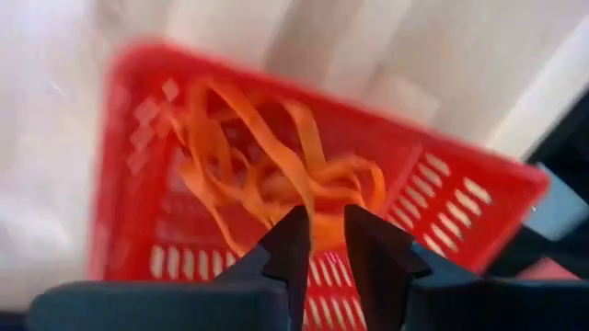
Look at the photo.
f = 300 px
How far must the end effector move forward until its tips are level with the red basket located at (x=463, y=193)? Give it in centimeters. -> 3.3 cm
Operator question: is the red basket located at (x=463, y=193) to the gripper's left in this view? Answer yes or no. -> No
